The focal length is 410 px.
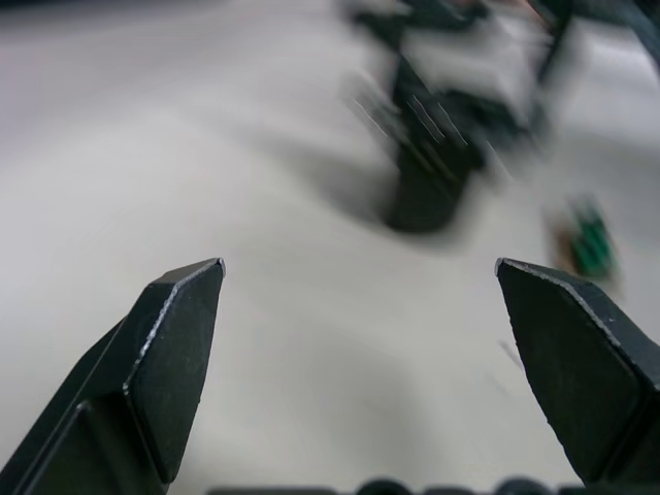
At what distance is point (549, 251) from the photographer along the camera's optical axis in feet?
0.693

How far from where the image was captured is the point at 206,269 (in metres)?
0.088

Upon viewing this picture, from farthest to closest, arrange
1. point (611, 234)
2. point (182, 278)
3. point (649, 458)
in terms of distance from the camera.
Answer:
point (611, 234), point (182, 278), point (649, 458)

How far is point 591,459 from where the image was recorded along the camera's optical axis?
67 millimetres

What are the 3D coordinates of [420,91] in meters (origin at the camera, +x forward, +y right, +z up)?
(0.181, 0.041, 0.069)

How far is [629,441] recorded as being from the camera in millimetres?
60

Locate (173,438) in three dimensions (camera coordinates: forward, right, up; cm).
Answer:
(7.0, -2.7, -3.5)

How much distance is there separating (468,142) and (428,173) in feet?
0.076

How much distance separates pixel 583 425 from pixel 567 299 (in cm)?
2.2

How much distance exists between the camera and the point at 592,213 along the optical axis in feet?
0.778

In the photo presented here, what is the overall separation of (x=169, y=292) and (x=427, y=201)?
0.153 meters

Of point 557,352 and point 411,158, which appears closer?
point 557,352

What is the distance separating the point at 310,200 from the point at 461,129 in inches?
3.57

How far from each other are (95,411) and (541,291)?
83 millimetres

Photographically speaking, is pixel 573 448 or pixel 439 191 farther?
pixel 439 191

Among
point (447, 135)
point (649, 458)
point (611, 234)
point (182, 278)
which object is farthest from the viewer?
point (611, 234)

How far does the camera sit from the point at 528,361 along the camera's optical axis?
8.7cm

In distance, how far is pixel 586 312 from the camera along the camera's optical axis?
2.71 inches

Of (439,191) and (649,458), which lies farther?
(439,191)

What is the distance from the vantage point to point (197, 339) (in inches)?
3.23

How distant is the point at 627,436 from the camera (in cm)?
6.0

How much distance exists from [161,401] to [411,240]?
6.43 inches

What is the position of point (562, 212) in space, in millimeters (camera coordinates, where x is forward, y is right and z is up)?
(236, 139, 18)
